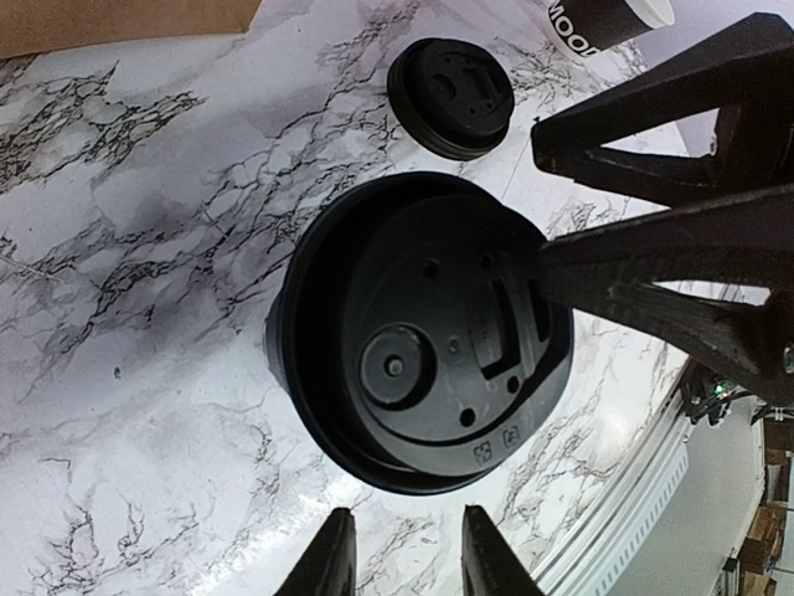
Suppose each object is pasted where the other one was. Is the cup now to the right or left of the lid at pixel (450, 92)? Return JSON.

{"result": "left"}

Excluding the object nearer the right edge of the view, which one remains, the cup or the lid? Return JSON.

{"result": "the lid"}

